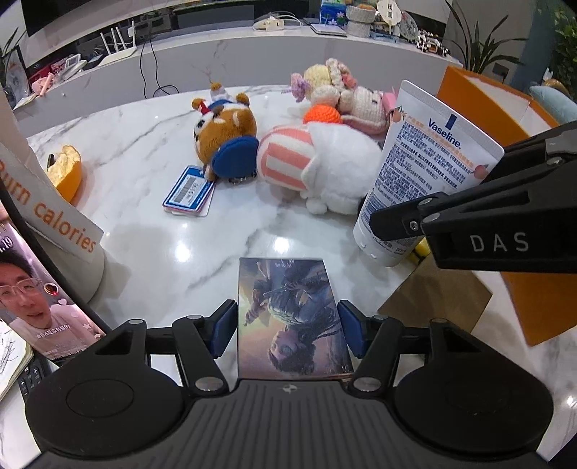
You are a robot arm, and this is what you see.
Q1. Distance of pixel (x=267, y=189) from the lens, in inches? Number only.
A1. 10.0

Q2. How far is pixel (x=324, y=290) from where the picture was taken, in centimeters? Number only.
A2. 15.0

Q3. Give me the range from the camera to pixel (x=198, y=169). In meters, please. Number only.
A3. 0.260

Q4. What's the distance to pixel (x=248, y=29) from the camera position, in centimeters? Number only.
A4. 98.0

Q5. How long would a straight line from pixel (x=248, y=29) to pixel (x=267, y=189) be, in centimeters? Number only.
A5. 121.5

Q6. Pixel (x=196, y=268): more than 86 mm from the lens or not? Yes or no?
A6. yes

